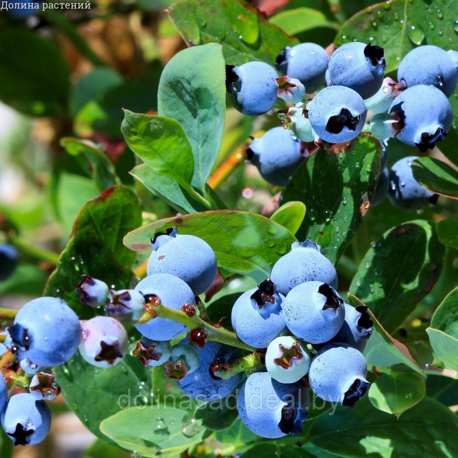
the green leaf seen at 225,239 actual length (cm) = 4.1
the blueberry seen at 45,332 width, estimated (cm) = 1.5
